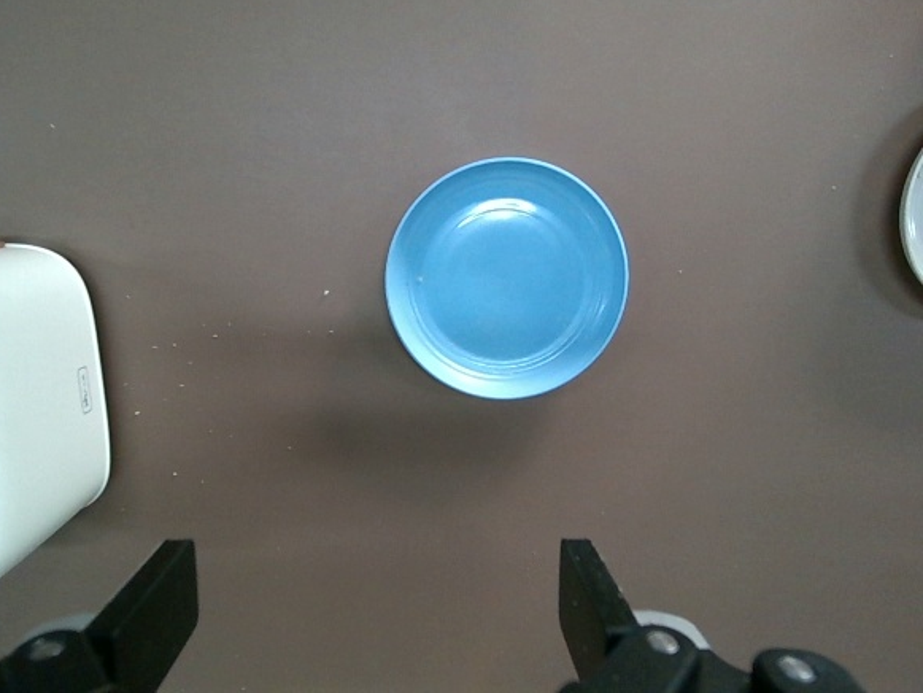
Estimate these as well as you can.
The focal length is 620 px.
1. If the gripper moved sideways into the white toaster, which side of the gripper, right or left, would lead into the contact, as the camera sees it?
left
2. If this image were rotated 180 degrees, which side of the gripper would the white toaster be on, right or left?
right
